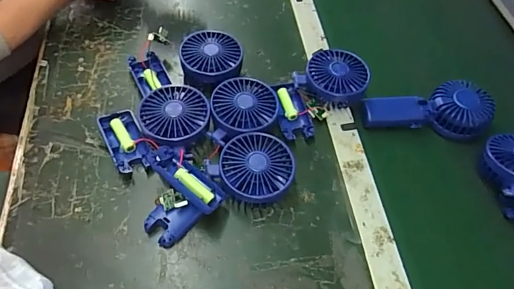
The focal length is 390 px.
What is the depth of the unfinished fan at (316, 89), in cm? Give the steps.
Endpoints: (279, 124), (366, 63)
Actual span: about 15.0 cm
Span in the image = sqrt((366 - 279)^2 + (124 - 63)^2) = 106 px
Distance from the camera = focal length * actual span / span in the image = 390 * 15.0 / 106 = 55.2 cm
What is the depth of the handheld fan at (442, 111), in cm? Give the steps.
Endpoints: (363, 100), (493, 118)
Actual span: about 18.9 cm
Span in the image = sqrt((493 - 363)^2 + (118 - 100)^2) = 131 px
Distance from the camera = focal length * actual span / span in the image = 390 * 18.9 / 131 = 56.3 cm
